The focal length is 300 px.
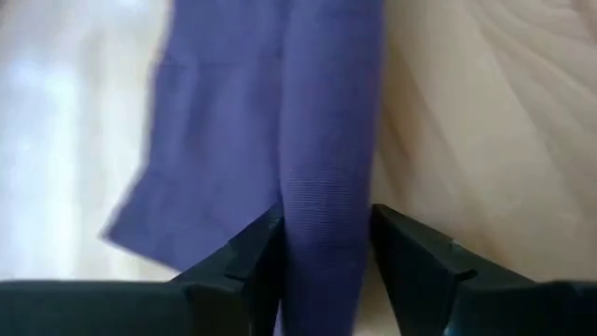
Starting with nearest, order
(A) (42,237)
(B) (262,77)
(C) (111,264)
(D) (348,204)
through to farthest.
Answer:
1. (D) (348,204)
2. (B) (262,77)
3. (C) (111,264)
4. (A) (42,237)

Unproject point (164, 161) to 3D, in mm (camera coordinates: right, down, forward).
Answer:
(-81, -6, 179)

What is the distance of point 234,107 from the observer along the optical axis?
15.5 centimetres

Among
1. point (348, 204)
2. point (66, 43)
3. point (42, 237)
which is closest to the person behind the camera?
point (348, 204)

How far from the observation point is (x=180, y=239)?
16.3 centimetres

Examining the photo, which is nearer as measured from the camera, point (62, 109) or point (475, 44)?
point (475, 44)

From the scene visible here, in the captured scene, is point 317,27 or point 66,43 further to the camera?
point 66,43

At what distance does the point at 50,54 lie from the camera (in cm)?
32.8

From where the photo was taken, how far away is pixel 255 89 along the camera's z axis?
14.9 centimetres

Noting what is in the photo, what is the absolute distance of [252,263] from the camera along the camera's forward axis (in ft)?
0.211

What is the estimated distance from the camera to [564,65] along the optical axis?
9.1cm

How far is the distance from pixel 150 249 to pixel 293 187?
0.126 meters

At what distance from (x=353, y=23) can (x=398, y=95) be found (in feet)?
0.119

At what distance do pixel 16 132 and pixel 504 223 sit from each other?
0.471 meters

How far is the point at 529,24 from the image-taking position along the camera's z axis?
9.7 cm

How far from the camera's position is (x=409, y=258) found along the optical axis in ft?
0.254

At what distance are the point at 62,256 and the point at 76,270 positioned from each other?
1.07 inches

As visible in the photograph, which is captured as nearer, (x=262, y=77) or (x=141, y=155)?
(x=262, y=77)

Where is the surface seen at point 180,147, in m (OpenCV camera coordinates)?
(-0.069, -0.014, 0.174)

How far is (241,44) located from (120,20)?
163mm

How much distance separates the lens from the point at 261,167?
0.140m

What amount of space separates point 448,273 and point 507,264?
43 mm

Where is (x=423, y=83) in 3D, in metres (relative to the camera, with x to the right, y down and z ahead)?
(0.046, -0.033, 0.112)
